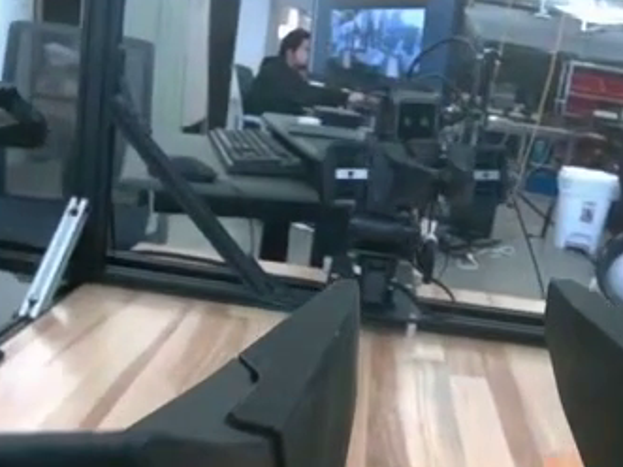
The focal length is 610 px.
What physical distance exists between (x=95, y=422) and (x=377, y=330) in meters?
0.35

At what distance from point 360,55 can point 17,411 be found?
96.0 cm

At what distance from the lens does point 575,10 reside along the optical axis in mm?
4524

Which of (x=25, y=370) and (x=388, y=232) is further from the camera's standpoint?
(x=388, y=232)

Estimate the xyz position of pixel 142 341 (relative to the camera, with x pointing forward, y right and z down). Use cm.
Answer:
(68.2, -17.5, 11.3)

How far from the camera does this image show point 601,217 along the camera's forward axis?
4366 mm

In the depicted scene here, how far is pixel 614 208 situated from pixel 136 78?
353.0 cm

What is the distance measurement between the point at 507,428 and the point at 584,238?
425.4cm

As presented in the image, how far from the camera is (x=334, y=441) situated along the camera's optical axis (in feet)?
0.28

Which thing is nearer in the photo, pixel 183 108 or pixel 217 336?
pixel 217 336

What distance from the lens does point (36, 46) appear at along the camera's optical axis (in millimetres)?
1999

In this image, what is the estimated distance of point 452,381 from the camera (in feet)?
2.18

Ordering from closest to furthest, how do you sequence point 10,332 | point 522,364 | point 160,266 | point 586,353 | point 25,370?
point 586,353
point 25,370
point 10,332
point 522,364
point 160,266

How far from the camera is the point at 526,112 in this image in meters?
4.75

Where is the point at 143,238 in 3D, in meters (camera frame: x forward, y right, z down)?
(0.958, -0.245, 0.006)

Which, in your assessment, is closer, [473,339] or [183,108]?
[473,339]

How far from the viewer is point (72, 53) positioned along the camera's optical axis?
6.618 ft

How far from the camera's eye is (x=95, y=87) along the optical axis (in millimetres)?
742

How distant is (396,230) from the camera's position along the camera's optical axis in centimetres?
74.1

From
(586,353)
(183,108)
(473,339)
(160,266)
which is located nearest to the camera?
(586,353)

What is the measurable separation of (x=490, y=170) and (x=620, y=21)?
4.71m

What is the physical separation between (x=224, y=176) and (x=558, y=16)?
4300mm

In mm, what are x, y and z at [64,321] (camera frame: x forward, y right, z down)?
(707, -262, 93)
